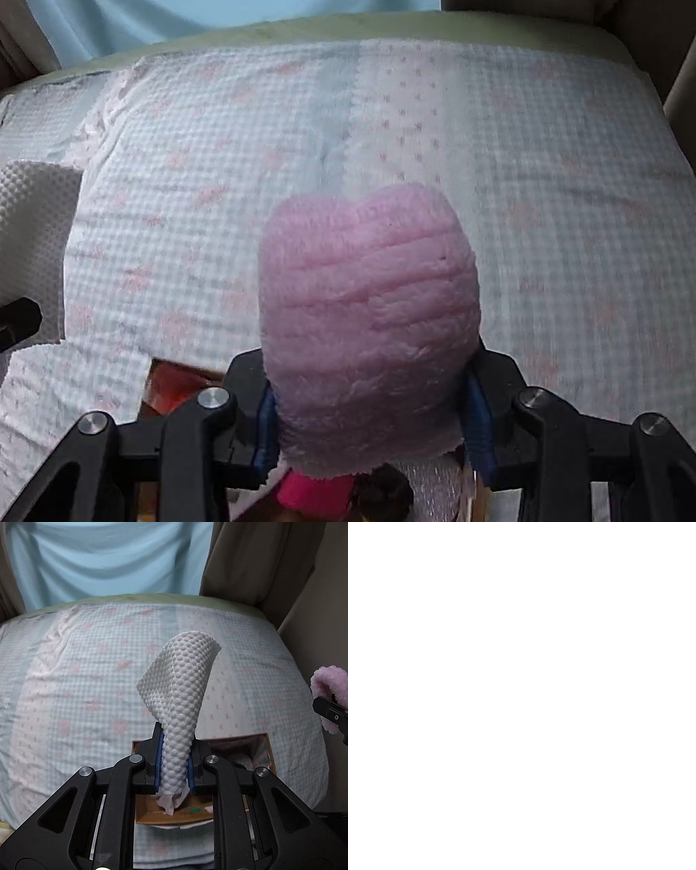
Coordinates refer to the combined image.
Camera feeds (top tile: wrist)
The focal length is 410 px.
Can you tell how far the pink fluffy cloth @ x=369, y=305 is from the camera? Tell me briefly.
8.8 centimetres or so.
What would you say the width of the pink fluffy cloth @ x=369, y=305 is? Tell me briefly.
My estimate is 5.1 centimetres.
